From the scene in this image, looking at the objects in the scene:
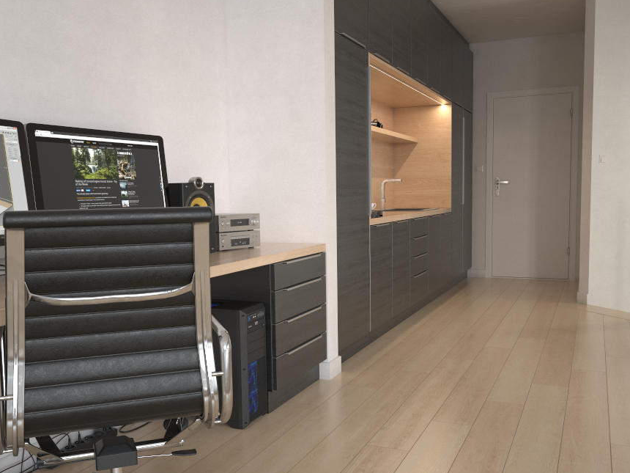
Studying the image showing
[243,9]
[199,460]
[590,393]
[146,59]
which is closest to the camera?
[199,460]

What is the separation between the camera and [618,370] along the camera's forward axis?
368 centimetres

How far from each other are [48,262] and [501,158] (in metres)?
6.74

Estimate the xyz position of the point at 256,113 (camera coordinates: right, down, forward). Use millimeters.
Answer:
(-329, -683, 3622)

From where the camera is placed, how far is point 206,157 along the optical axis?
3500 mm

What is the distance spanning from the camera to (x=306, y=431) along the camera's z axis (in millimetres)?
2772

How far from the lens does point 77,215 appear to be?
1419 mm

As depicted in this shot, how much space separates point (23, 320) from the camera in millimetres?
1484

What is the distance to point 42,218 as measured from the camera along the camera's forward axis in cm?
139

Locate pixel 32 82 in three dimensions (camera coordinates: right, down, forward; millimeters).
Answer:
(-1051, -572, 2402)

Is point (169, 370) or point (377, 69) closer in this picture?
point (169, 370)

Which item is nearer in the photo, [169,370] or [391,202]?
[169,370]

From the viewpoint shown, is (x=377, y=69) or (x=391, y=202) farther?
(x=391, y=202)

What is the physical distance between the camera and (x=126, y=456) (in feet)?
5.61

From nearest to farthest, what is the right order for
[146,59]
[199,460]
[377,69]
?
[199,460] < [146,59] < [377,69]

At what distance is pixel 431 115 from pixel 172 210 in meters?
5.44

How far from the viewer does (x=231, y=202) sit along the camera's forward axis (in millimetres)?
3724

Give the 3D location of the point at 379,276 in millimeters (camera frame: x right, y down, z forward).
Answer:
(432, 273, 4396)

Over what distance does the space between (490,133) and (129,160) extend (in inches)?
224

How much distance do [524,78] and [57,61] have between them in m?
6.02

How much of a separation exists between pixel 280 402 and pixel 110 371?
162cm

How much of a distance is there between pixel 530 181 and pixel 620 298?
6.35 ft

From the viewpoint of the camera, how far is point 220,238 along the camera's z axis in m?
3.08
